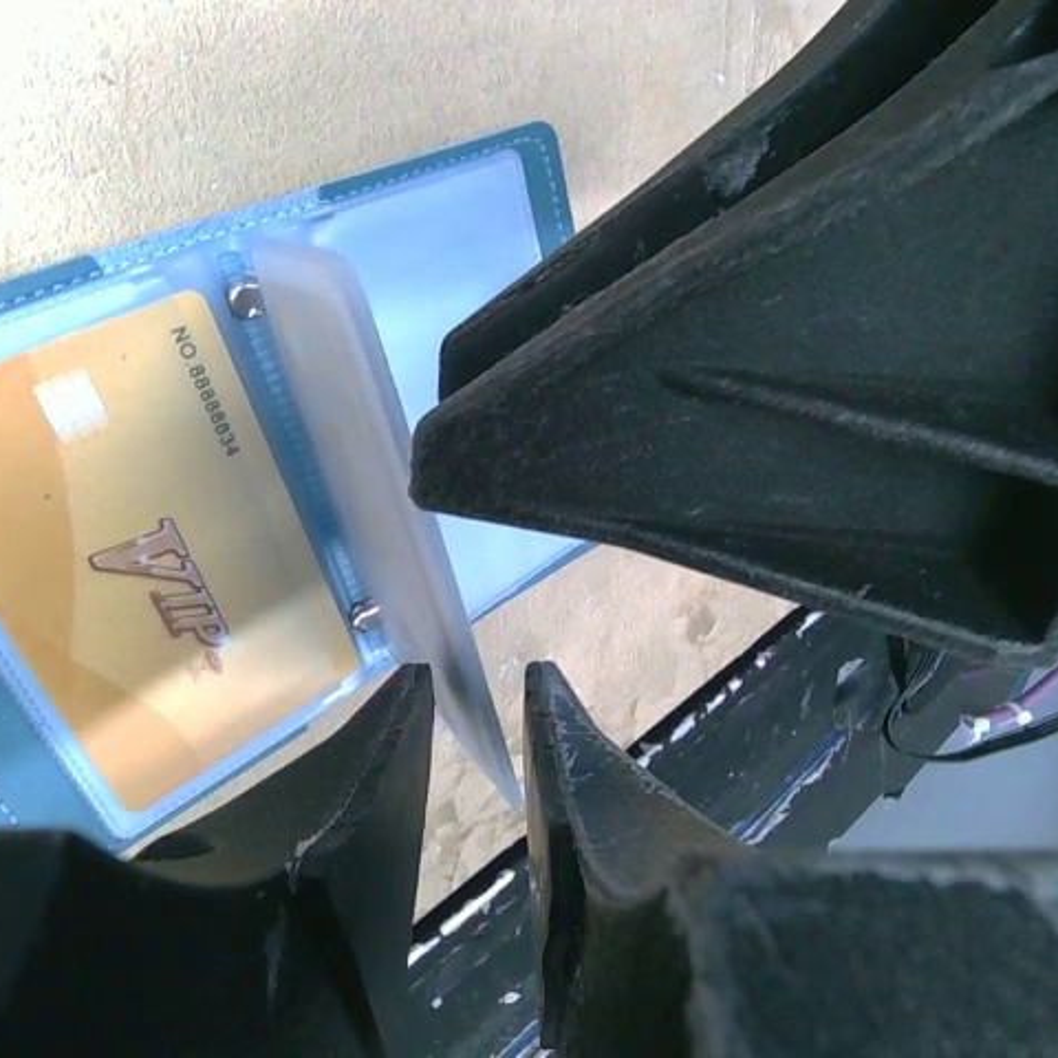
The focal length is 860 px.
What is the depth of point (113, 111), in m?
0.142
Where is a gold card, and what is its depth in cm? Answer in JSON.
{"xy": [95, 472], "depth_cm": 15.3}
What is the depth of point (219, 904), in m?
0.042
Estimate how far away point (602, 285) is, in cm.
12.2
